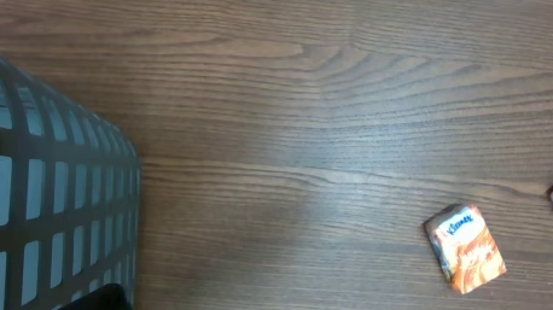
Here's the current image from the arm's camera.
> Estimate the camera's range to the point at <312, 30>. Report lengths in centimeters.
39.8 centimeters
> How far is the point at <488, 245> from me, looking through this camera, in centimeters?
35.4 centimeters
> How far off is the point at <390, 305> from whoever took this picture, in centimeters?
38.3 centimeters
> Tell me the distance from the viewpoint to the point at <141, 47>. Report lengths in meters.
0.402 meters
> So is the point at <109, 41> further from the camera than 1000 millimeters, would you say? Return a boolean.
False
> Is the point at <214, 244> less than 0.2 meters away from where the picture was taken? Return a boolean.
False
